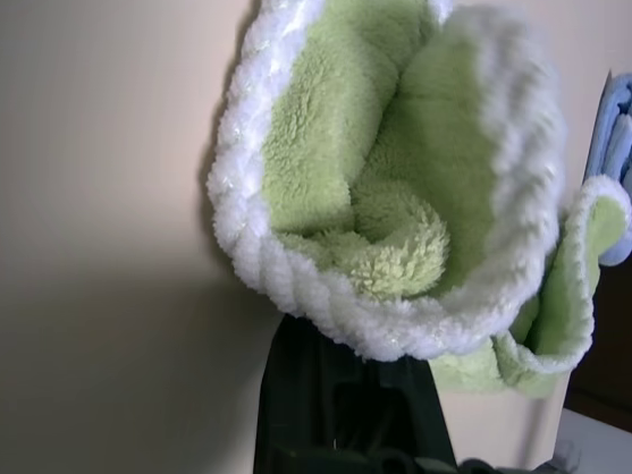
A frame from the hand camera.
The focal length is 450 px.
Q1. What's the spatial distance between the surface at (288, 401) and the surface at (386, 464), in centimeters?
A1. 2.5 centimeters

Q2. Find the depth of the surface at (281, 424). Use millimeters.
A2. 77 millimeters

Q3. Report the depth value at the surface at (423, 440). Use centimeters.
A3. 7.8 centimeters

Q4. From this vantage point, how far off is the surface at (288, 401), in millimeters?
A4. 81 millimeters

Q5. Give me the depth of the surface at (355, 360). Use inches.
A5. 3.6 inches

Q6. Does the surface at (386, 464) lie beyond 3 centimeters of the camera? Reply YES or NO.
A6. YES

